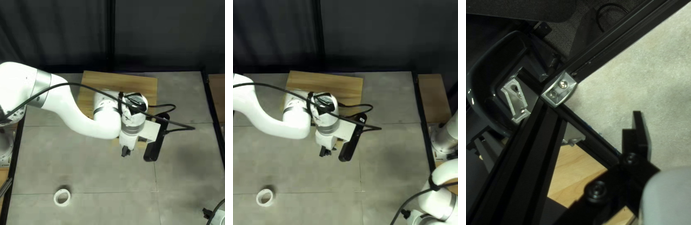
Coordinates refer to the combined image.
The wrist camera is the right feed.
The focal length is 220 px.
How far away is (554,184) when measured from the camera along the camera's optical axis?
0.351m

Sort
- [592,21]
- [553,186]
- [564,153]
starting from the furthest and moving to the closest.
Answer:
[592,21] → [553,186] → [564,153]

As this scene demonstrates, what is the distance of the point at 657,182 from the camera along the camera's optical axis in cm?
7.4

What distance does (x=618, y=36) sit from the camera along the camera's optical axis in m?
0.200

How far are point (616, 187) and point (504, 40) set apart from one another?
10.44 inches

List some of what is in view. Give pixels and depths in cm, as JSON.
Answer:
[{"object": "black frame rail", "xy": [622, 38], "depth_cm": 20.0}, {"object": "metal corner bracket", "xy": [559, 88], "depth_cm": 23.2}]

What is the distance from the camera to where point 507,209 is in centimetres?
14.7

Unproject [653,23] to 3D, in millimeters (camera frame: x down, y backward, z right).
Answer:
(-78, -188, 66)

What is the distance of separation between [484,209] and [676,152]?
23.3 centimetres

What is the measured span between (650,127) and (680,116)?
0.038 metres

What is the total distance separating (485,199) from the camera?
0.464 feet

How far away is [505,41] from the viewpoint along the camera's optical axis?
30.4cm

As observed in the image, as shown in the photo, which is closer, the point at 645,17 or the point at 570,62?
the point at 645,17

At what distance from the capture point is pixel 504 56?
0.946ft

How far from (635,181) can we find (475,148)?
0.794 ft

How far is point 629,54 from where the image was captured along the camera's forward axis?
0.681 feet

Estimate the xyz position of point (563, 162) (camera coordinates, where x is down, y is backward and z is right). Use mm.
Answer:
(71, -318, -21)

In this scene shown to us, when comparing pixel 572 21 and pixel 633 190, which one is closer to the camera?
pixel 633 190
